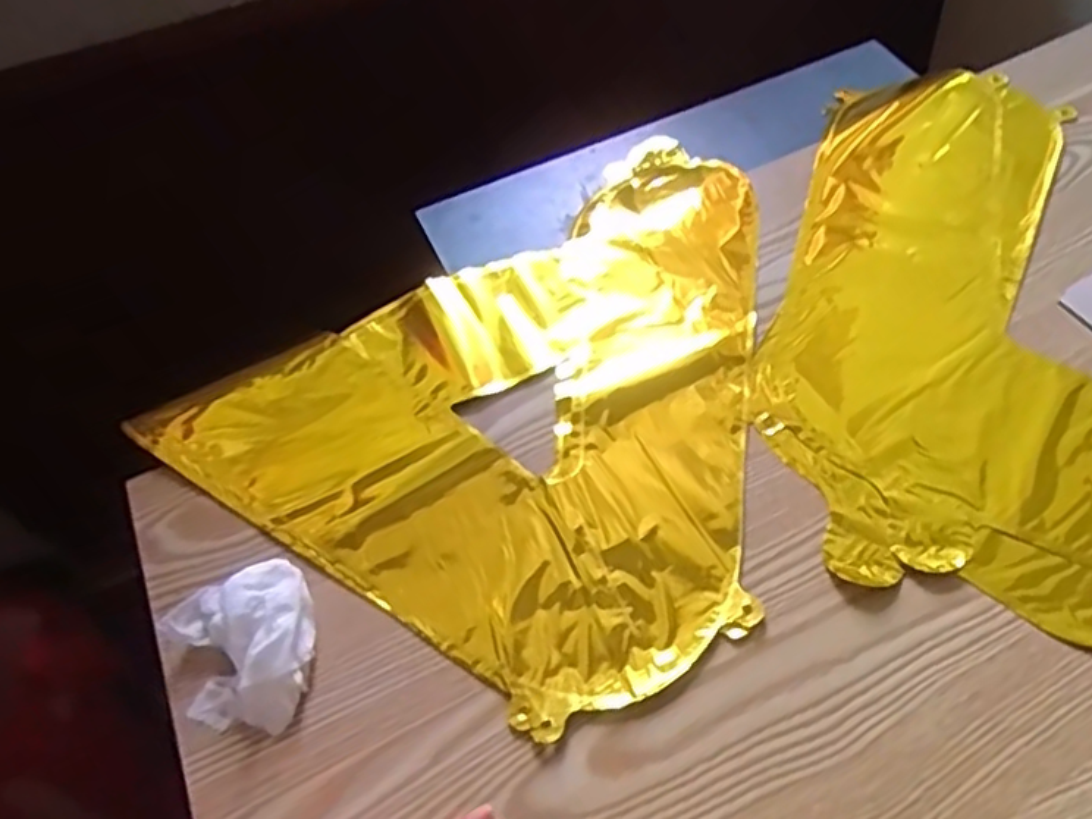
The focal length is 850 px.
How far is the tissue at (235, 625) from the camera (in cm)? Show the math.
Edge pixels: (270, 559), (270, 735)
Physical size ≈ 8.2 cm
Size in the image = 735 − 559 = 176 px
Depth = focal length × physical size / size in the image = 850 × 8.2 / 176 = 39.6 cm
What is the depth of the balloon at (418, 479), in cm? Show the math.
Edge pixels: (187, 480), (746, 177)
Physical size ≈ 37.0 cm
Size in the image = √((746 − 187)² + (480 − 177)²) = 636 px
Depth = focal length × physical size / size in the image = 850 × 37.0 / 636 = 49.4 cm
